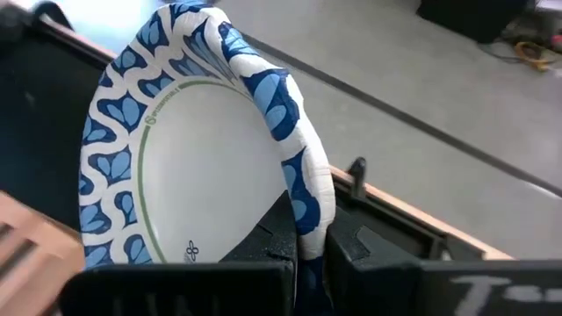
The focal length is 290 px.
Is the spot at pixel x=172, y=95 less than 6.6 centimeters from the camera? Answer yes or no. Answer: no
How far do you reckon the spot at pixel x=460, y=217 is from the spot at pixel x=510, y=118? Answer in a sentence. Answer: The estimated distance from the spot at pixel x=510, y=118 to the spot at pixel x=460, y=217 is 87.0 centimeters.
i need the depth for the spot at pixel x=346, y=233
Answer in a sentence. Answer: In camera coordinates, the spot at pixel x=346, y=233 has a depth of 7.0 centimeters.
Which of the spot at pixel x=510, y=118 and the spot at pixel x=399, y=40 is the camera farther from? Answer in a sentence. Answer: Comparing the spot at pixel x=510, y=118 with the spot at pixel x=399, y=40, the object at greater depth is the spot at pixel x=399, y=40.
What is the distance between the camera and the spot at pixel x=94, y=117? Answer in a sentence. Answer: The picture puts the spot at pixel x=94, y=117 at a depth of 16.1 centimeters.
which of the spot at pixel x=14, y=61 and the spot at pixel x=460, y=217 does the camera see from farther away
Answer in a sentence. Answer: Ranking the spot at pixel x=14, y=61 and the spot at pixel x=460, y=217 by depth, the farther comes out as the spot at pixel x=460, y=217.
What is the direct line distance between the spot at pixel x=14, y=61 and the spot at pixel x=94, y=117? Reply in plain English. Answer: Straight-line distance, the spot at pixel x=14, y=61 to the spot at pixel x=94, y=117: 57.7 centimeters.
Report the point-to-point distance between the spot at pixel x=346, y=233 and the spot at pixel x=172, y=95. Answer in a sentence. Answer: The Euclidean distance from the spot at pixel x=346, y=233 to the spot at pixel x=172, y=95 measures 12.4 centimeters.
